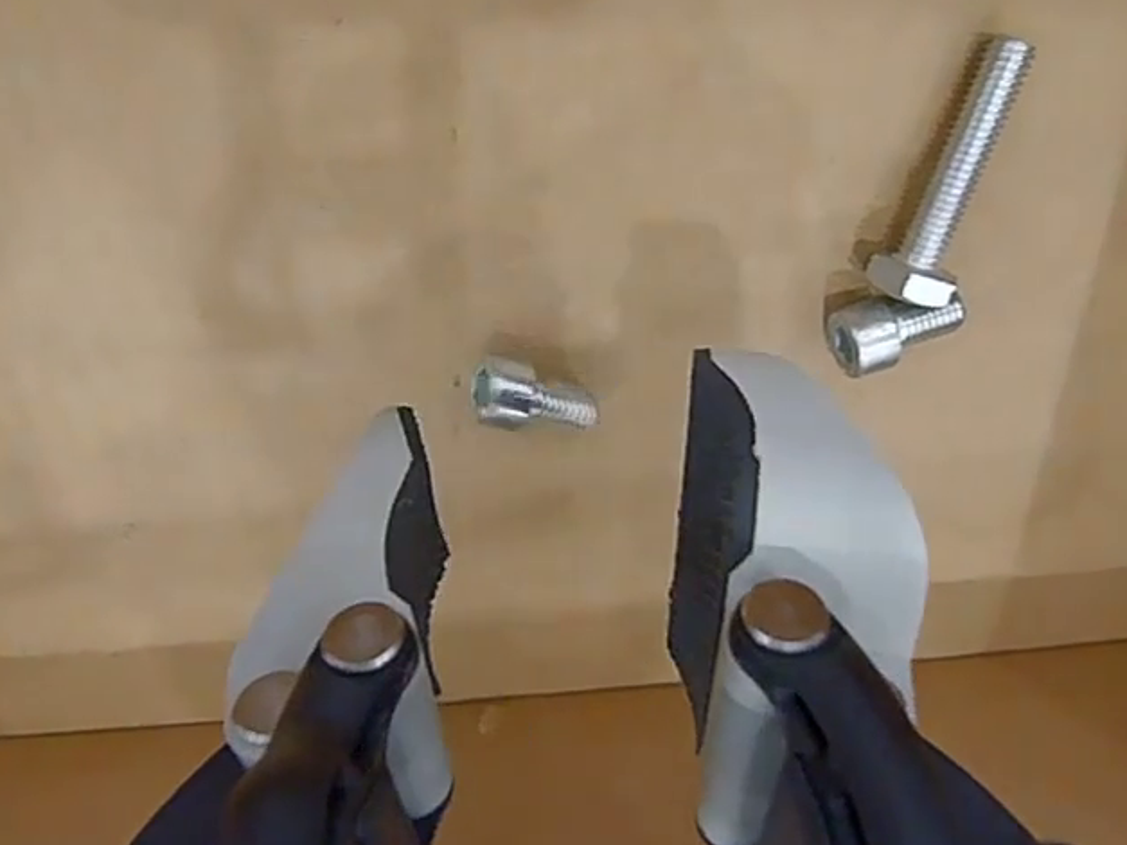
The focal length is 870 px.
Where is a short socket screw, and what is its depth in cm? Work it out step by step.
Position in the image: (532, 398)
Edges: (470, 389), (596, 400)
Size in the image = √((596 - 470)² + (400 - 389)²) = 126 px
True size ≈ 2.1 cm
Depth = focal length · true size / size in the image = 870 · 2.1 / 126 = 14.5 cm
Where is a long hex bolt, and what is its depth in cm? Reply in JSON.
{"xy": [960, 160], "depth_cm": 12.8}
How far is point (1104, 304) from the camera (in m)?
0.15
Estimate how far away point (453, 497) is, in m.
0.16
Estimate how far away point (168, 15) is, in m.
0.12
